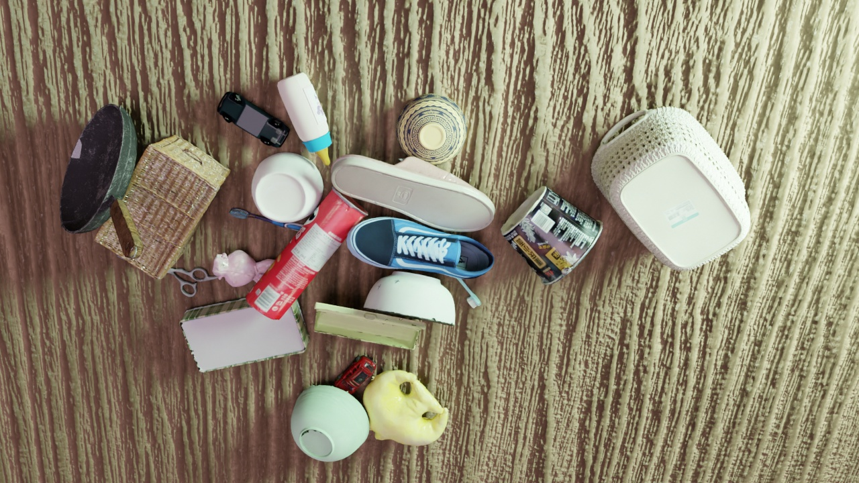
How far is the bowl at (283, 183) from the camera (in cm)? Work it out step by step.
Opposite edges: (251, 187), (324, 187)
Real size across the line of sight: about 11.7 cm
Size in the image = 324 - 251 = 73 px
Focal length: about 620 px
Distance = focal length * real size / size in the image = 620 * 11.7 / 73 = 99.4 cm
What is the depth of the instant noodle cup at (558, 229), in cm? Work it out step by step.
Opposite edges: (542, 280), (601, 222)
Real size across the line of sight: about 13.4 cm
Size in the image = sqrt((601 - 542)^2 + (280 - 222)^2) = 83 px
Distance = focal length * real size / size in the image = 620 * 13.4 / 83 = 100.1 cm
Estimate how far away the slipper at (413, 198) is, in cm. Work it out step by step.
Opposite edges: (331, 166), (493, 220)
Real size across the line of sight: about 27.0 cm
Size in the image = sqrt((493 - 331)^2 + (220 - 166)^2) = 171 px
Distance = focal length * real size / size in the image = 620 * 27.0 / 171 = 97.9 cm
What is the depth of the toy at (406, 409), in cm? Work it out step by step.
Opposite edges: (365, 409), (447, 409)
Real size across the line of sight: about 15.2 cm
Size in the image = 447 - 365 = 82 px
Distance = focal length * real size / size in the image = 620 * 15.2 / 82 = 114.9 cm
